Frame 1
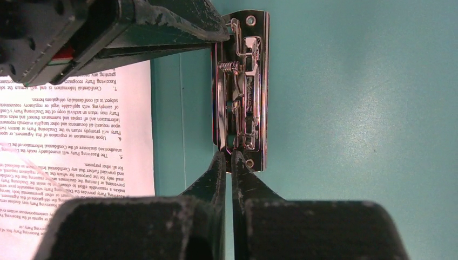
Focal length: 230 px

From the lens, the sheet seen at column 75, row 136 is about 17.2 cm away.
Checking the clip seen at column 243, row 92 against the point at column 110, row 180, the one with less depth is the clip seen at column 243, row 92.
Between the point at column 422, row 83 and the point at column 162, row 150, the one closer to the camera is the point at column 422, row 83.
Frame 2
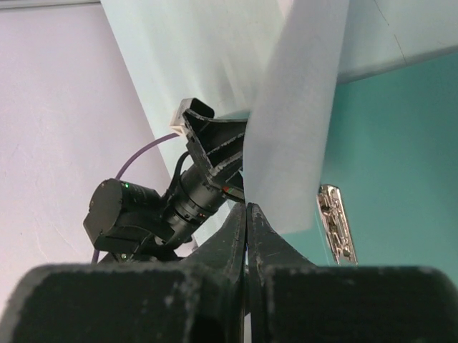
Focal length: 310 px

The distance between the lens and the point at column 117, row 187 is 30.9 cm.
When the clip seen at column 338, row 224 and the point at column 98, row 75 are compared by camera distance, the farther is the point at column 98, row 75.
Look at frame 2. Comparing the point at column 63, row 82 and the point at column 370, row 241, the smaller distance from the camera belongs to the point at column 370, row 241.
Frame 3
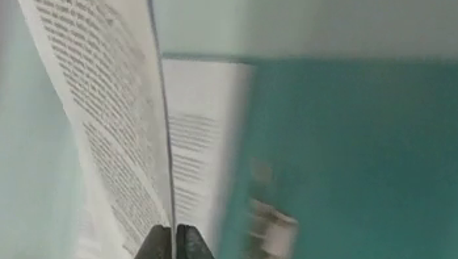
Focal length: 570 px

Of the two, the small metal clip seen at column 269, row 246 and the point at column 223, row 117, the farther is the point at column 223, row 117.
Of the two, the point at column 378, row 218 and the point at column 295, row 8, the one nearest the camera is the point at column 378, row 218.
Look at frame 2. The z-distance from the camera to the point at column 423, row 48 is 22.2 cm.
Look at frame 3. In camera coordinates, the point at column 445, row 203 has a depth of 30.8 cm.
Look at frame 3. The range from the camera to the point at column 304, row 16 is 40.1 cm.
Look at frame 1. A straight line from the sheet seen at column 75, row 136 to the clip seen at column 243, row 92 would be 12.9 cm long.
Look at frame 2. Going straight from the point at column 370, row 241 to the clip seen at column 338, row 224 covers 4.1 cm.
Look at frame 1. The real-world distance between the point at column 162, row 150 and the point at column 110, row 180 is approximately 4.9 cm.
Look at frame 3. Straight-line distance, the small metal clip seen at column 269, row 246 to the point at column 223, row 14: 18.9 cm.
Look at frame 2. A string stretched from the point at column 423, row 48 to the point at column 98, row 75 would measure 77.7 cm.
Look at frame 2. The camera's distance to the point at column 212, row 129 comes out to 31.7 cm.
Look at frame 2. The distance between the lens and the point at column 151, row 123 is 81.8 cm.
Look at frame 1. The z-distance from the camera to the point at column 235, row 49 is 14.1 cm.
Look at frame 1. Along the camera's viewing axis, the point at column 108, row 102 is 16.4 cm out.
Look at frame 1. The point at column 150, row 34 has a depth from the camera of 8.3 cm.
